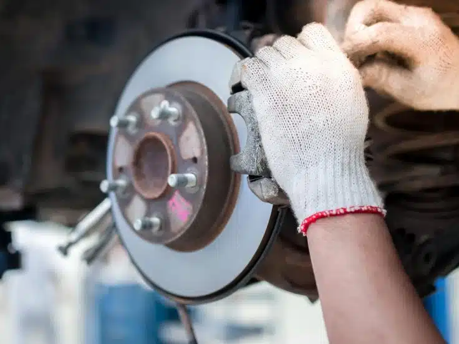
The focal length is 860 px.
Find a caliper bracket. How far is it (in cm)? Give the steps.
Pixel: (252, 147)
Edge pixels: (236, 63), (267, 202)
Span in pixels = sqrt((267 - 236)^2 + (202 - 63)^2) = 142 px
True span: about 13.6 cm
Depth = focal length * true span / span in pixels = 860 * 13.6 / 142 = 82.4 cm
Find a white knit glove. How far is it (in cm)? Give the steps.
Pixel: (312, 125)
Edge pixels: (287, 37), (338, 213)
Span in pixels = sqrt((338 - 287)^2 + (213 - 37)^2) = 183 px
True span: about 16.8 cm
Depth = focal length * true span / span in pixels = 860 * 16.8 / 183 = 79.0 cm
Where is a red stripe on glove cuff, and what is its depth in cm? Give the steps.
Pixel: (338, 214)
Edge pixels: (300, 224), (383, 209)
Span in pixels = sqrt((383 - 300)^2 + (224 - 209)^2) = 84 px
True span: about 7.4 cm
Depth = focal length * true span / span in pixels = 860 * 7.4 / 84 = 75.8 cm
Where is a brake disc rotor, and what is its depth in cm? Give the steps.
Pixel: (202, 186)
Edge pixels: (174, 38), (199, 301)
Span in pixels = sqrt((199 - 174)^2 + (301 - 38)^2) = 264 px
True span: about 28.5 cm
Depth = focal length * true span / span in pixels = 860 * 28.5 / 264 = 92.8 cm
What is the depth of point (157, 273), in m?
1.01
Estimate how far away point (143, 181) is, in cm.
96.6
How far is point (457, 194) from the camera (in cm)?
114.2
